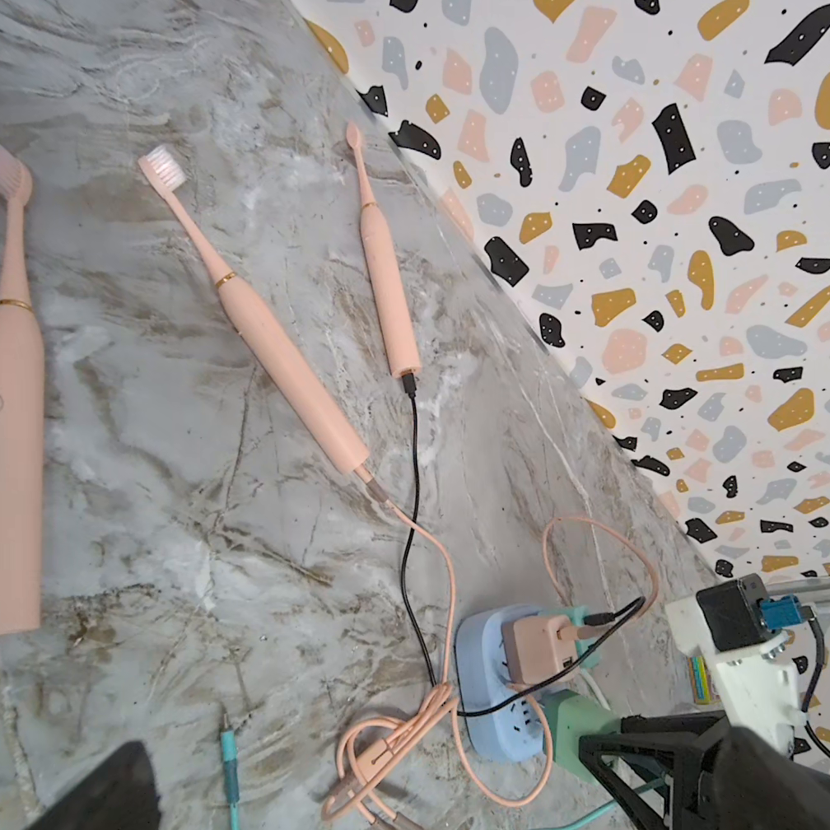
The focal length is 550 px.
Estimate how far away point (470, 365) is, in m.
0.522
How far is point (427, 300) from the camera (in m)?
0.501
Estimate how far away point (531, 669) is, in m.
0.385
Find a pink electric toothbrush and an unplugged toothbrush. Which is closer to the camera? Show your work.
Pink electric toothbrush: at (374, 223), depth ≈ 44.6 cm
Unplugged toothbrush: at (6, 446), depth ≈ 23.1 cm
Compare the depths: 23.1 < 44.6
Closer: unplugged toothbrush
